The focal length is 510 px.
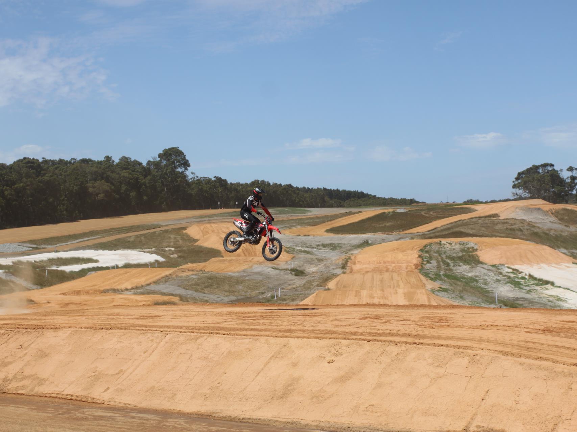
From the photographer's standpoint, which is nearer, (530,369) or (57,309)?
(530,369)

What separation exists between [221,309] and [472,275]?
20.9m

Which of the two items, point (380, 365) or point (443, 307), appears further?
point (443, 307)

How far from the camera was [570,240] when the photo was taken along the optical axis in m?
52.8

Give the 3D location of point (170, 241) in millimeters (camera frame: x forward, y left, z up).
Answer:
(63833, 14913, -3195)

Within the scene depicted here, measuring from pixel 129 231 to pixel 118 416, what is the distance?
220 ft

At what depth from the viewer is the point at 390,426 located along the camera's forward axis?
12.3 meters

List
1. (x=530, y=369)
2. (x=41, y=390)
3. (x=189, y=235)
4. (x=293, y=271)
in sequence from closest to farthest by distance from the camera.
(x=530, y=369)
(x=41, y=390)
(x=293, y=271)
(x=189, y=235)

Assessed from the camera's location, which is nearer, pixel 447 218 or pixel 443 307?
pixel 443 307

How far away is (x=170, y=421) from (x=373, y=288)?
2107cm

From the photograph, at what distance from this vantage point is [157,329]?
18.6 m

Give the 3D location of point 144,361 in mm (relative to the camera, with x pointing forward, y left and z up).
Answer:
(16697, 4767, -4820)

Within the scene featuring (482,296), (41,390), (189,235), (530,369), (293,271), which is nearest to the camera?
(530,369)

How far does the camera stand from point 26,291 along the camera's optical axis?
35328 millimetres

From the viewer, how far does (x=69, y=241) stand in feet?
231

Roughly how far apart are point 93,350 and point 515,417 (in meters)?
13.4

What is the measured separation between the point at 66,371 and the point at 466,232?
1773 inches

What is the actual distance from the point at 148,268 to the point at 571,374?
3310 cm

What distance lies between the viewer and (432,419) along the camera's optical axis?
1210 cm

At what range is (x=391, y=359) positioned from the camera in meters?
14.2

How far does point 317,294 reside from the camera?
31696 millimetres

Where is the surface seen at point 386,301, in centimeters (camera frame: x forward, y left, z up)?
(2987, -573, -504)

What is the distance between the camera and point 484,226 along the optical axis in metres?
57.0
